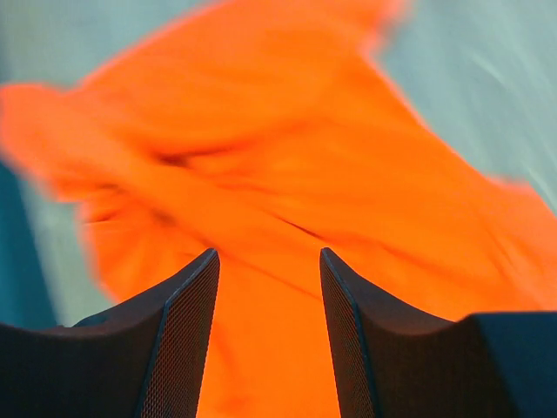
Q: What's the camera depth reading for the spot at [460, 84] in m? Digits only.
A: 0.335
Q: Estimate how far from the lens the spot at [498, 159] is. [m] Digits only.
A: 0.328
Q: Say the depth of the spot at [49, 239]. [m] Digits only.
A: 0.334
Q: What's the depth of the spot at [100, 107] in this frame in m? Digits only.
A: 0.323
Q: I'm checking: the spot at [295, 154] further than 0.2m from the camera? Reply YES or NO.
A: YES
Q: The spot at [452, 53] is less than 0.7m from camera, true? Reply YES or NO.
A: YES
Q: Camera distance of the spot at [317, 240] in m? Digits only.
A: 0.312
